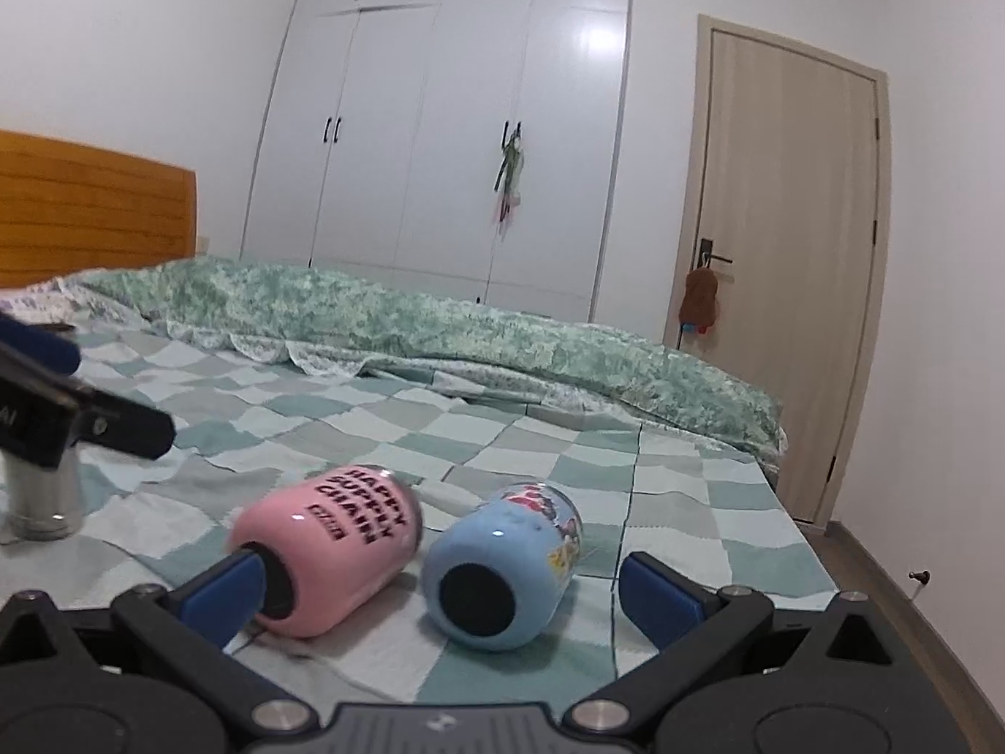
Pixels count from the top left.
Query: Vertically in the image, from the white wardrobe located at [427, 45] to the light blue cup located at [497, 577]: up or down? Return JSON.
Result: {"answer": "down"}
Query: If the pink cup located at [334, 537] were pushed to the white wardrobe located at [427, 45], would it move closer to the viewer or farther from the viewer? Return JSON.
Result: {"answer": "farther"}
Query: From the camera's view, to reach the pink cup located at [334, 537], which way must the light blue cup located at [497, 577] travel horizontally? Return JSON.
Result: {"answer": "left"}
